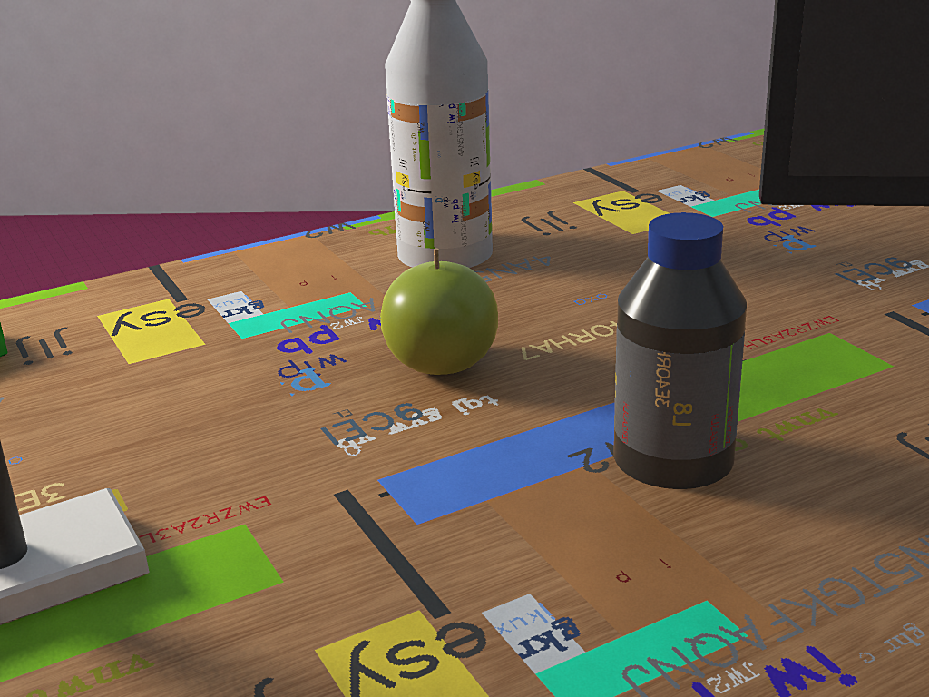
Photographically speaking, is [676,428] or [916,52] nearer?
[916,52]

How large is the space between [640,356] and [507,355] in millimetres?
145

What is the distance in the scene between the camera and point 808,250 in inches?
28.93

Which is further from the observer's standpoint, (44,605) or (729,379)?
(729,379)

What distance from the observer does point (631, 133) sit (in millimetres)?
2888

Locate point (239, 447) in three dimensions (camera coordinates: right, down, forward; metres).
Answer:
(-0.105, 0.046, 0.554)

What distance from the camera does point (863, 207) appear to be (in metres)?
0.797

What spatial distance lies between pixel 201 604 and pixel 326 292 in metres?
0.284

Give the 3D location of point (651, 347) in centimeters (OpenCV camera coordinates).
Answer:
(7.7, -0.1, 48.5)

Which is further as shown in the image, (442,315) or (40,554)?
(442,315)

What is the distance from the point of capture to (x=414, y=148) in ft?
2.279

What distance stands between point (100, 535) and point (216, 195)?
2642mm

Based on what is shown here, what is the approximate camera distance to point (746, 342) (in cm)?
62.9

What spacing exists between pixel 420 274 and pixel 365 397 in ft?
0.220

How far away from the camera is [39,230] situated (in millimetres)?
2983

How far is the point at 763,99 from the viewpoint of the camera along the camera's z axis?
2.831 m

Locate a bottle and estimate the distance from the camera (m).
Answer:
[679,358], 0.482 m

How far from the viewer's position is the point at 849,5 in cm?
40.8
